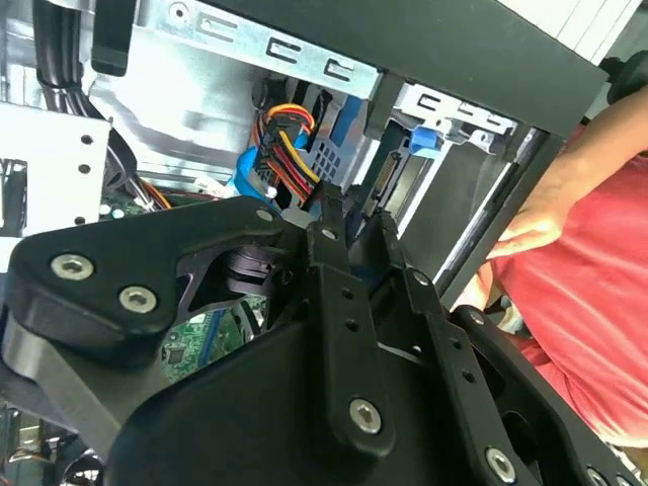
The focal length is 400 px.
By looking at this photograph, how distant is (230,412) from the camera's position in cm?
6.1

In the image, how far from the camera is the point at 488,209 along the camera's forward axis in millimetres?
235

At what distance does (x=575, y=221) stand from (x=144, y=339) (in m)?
0.77

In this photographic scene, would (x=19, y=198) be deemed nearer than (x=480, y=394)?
No

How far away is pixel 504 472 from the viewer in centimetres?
6.4

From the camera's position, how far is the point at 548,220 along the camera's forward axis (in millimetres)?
469

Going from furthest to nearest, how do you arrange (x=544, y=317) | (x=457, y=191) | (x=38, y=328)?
(x=544, y=317), (x=457, y=191), (x=38, y=328)

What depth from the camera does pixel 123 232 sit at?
80 mm

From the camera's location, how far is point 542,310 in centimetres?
71.0

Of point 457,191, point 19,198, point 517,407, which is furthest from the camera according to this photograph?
point 457,191

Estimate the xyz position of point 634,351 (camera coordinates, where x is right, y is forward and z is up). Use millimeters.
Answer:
(482, 613, -171)

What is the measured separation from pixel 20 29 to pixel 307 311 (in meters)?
0.20

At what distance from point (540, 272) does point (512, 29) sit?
652 millimetres

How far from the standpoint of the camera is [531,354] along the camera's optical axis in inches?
28.70

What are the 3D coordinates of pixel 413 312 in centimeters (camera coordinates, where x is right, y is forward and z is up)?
(2.4, 10.5, -1.9)

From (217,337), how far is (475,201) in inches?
11.02

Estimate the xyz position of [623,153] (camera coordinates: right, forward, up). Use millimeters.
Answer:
(409, 540, 119)

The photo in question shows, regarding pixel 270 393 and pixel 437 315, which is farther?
pixel 437 315

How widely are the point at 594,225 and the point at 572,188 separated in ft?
0.65

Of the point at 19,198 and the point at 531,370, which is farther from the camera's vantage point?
the point at 19,198

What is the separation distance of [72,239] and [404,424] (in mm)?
69

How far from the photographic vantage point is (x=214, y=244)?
0.09 meters

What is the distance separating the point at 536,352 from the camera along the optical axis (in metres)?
0.73
